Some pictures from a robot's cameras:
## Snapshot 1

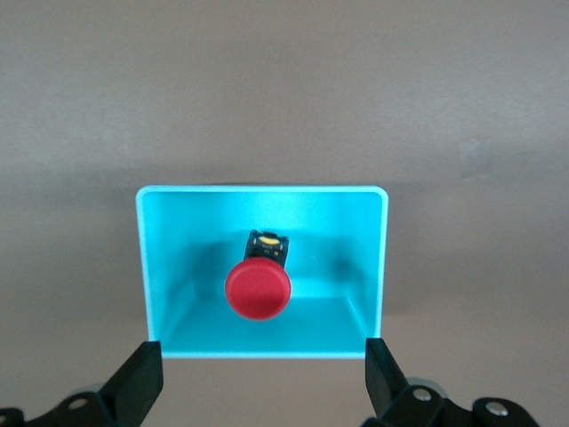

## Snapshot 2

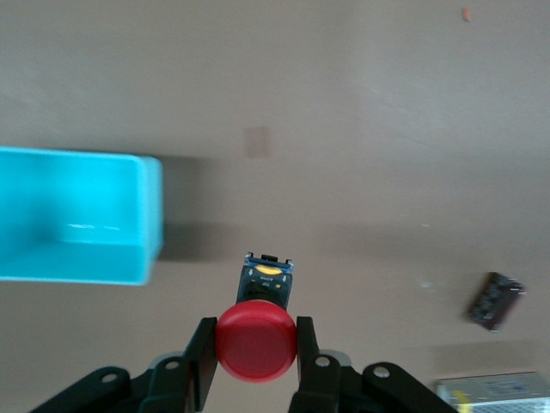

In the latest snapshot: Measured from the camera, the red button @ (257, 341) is 14.7 cm away.
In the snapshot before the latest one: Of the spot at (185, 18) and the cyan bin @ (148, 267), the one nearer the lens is the cyan bin @ (148, 267).
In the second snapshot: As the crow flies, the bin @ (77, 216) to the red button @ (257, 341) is 26.8 cm.
